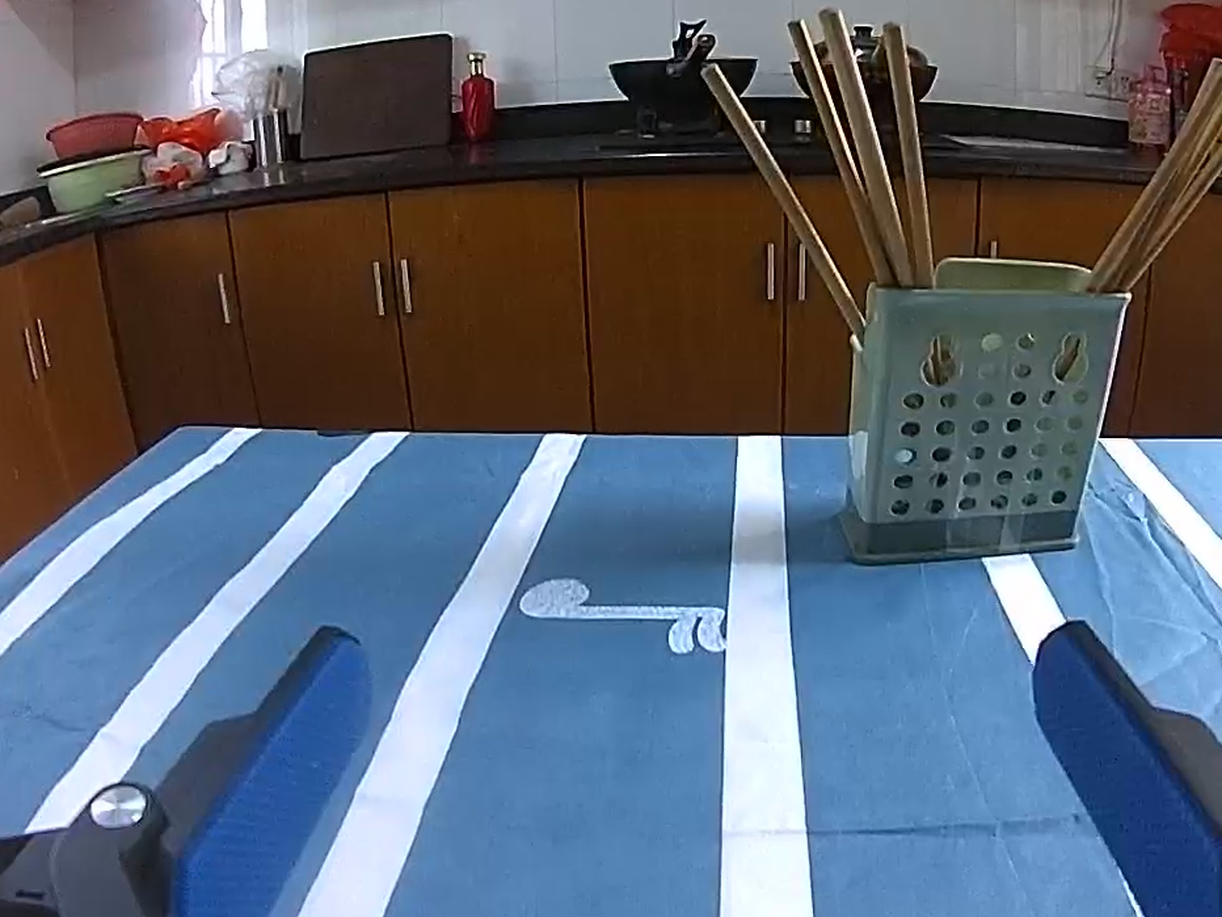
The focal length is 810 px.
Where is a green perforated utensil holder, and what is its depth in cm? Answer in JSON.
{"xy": [981, 377], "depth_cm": 35.4}
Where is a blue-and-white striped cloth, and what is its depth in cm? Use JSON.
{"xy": [704, 903], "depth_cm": 20.9}
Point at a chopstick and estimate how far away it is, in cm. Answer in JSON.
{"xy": [850, 306], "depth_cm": 35.8}
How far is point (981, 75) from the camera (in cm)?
183.4
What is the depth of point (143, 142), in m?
1.679
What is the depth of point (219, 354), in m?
1.482
